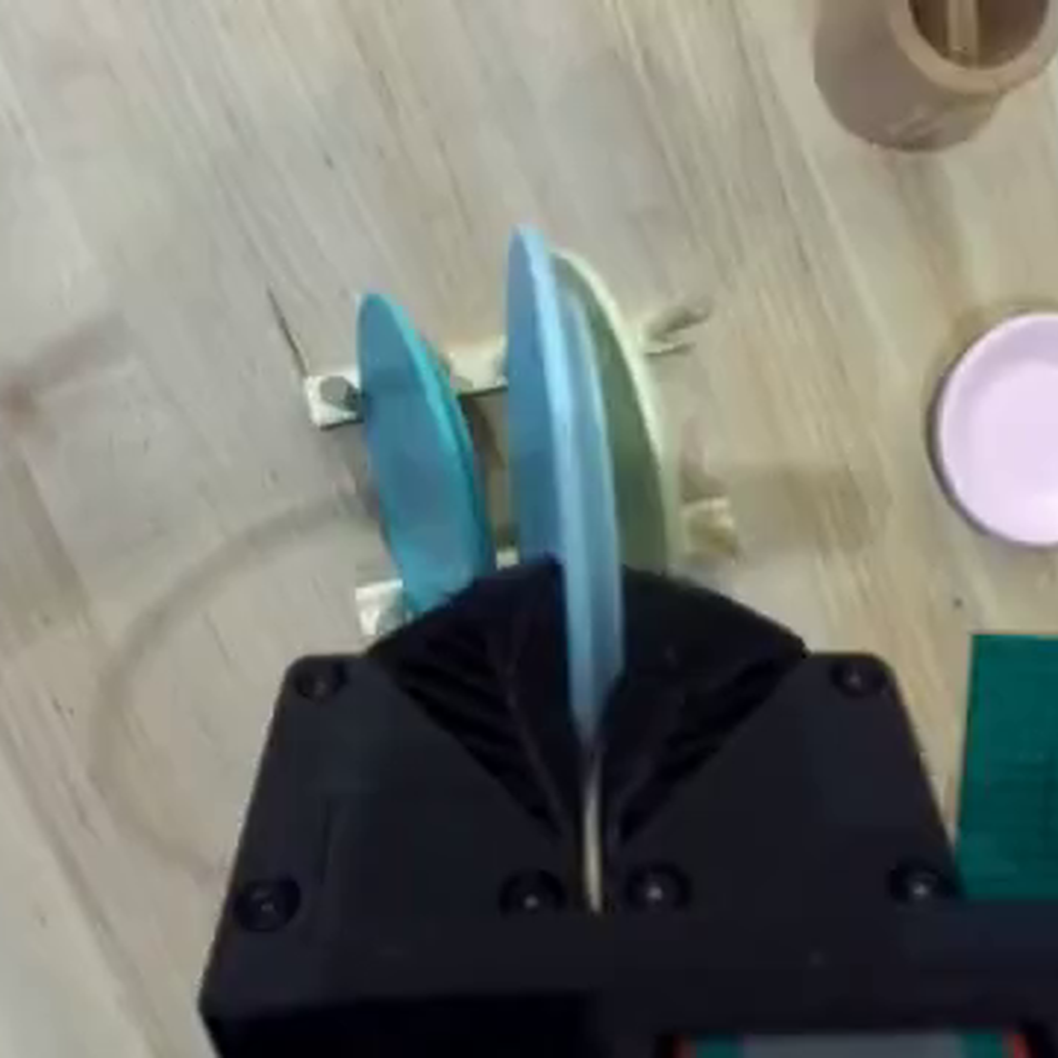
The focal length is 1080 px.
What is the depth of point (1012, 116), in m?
0.377
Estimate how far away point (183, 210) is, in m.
0.338
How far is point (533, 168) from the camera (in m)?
0.354
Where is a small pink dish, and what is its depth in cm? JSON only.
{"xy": [1041, 415], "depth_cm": 37.8}
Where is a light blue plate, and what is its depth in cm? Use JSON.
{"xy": [421, 451], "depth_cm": 26.3}
